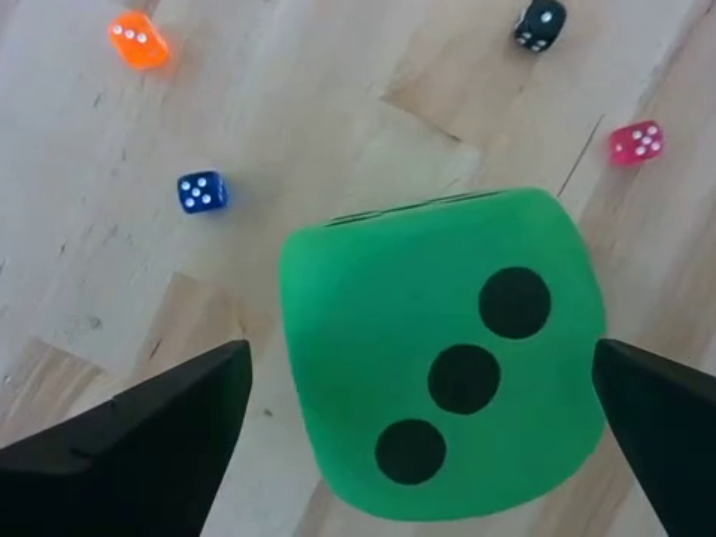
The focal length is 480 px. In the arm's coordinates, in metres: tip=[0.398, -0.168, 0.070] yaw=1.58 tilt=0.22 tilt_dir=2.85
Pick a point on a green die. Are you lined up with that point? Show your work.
Green die: at (442, 303)
Spot straight below the gripper: (424, 354)
Error right in the image: about 0.004 m
Error up in the image: about 0.012 m
Image right, in the arm's axes = (cos(yaw), sin(yaw)) = (cos(1.58), sin(1.58)) = (-0.009, 1.000)
Image up, in the arm's axes = (-sin(yaw), cos(yaw)) = (-1.000, -0.009)
Move = error right * image right + error up * image up = 0.004 * (-0.009, 1.000) + 0.012 * (-1.000, -0.009) = (-0.012, 0.004) m
Goal = tip + move = (0.398, -0.168) + (-0.012, 0.004) = (0.386, -0.164) m
Distance to move = sqrt((-0.012)^2 + 0.004^2) = 0.013 m
Lined up (within 0.02 m)? 0.013 < 0.02, so yes
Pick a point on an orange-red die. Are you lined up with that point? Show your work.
Orange-red die: at (136, 39)
Spot straight below the gripper: (424, 354)
Error right in the image: about -0.088 m
Error up in the image: about 0.090 m
Image right, in the arm's axes = (cos(yaw), sin(yaw)) = (cos(1.58), sin(1.58)) = (-0.009, 1.000)
Image up, in the arm's axes = (-sin(yaw), cos(yaw)) = (-1.000, -0.009)
Move = error right * image right + error up * image up = -0.088 * (-0.009, 1.000) + 0.090 * (-1.000, -0.009) = (-0.089, -0.089) m
Goal = tip + move = (0.398, -0.168) + (-0.089, -0.089) = (0.309, -0.257) m
Distance to move = sqrt((-0.089)^2 + (-0.089)^2) = 0.126 m
Lined up (within 0.02 m)? 0.126 >= 0.02, so no
